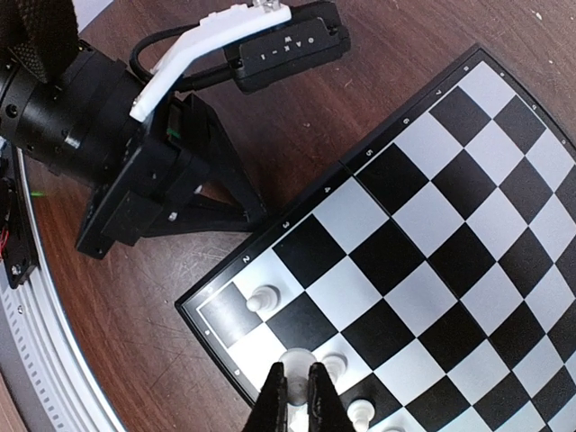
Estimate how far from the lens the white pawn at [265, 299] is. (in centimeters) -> The depth is 17 cm.
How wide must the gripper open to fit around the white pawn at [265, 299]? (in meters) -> Somewhere near 0.02 m.
